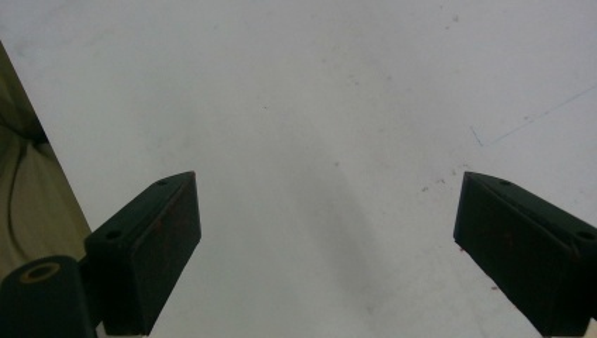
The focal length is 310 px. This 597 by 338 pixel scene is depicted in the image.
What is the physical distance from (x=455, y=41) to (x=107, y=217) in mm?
256

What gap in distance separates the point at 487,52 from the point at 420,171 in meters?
0.09

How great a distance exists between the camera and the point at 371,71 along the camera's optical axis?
198 mm

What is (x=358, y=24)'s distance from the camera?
20.0cm

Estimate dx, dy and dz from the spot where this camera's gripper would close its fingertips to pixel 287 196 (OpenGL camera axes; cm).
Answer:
(-1.5, -1.1, -8.4)

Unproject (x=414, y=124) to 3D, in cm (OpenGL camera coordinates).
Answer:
(7.4, 2.8, -19.4)

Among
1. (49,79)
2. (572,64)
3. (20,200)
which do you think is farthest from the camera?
(20,200)

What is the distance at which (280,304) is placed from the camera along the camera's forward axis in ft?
0.63

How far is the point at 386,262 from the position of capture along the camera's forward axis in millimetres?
190

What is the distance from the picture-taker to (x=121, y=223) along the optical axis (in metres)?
0.07

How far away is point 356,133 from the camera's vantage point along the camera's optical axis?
7.72 inches

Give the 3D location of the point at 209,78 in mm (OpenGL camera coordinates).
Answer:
(-60, 60, -204)

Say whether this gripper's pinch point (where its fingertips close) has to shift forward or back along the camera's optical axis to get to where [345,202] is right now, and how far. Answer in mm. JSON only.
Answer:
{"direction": "forward", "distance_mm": 82}

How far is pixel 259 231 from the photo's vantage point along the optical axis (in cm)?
19.6

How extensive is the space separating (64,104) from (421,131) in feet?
0.79

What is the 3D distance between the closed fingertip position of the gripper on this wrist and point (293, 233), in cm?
9.0

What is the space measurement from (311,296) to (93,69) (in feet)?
0.69

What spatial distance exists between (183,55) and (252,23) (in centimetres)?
5.1

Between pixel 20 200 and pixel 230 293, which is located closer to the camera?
pixel 230 293

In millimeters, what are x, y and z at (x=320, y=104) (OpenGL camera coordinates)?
(14, 41, -199)

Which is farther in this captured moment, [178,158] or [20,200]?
[20,200]

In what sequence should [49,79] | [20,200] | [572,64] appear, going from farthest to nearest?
[20,200]
[49,79]
[572,64]

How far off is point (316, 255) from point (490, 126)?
137mm

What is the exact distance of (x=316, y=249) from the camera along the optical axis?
0.19m

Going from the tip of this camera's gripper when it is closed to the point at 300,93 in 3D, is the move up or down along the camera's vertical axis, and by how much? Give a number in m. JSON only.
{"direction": "up", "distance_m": 0.055}

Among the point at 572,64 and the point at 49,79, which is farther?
the point at 49,79

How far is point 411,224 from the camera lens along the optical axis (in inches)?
7.50
